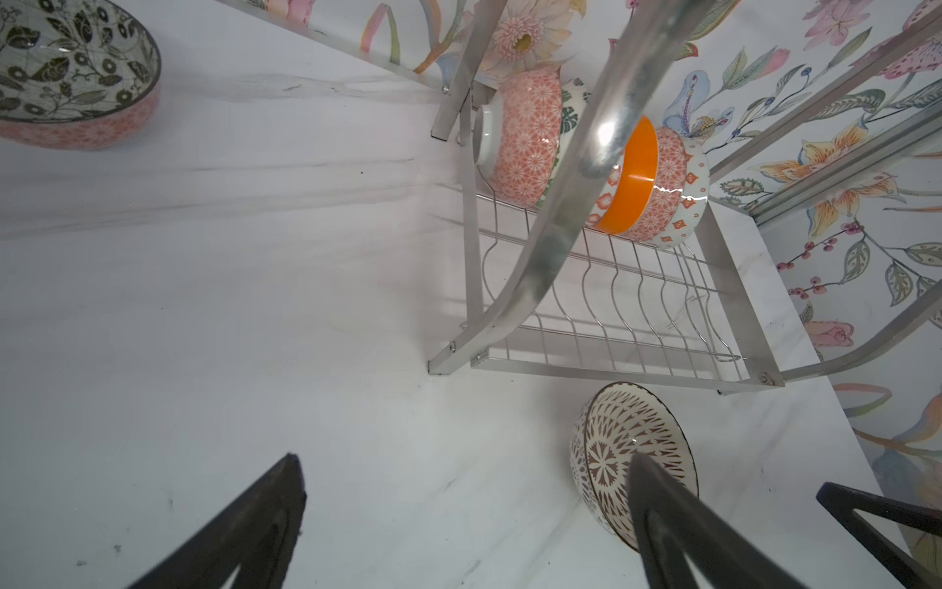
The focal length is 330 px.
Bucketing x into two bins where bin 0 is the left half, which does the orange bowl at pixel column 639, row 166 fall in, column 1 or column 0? Column 1
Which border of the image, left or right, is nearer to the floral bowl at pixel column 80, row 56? Left
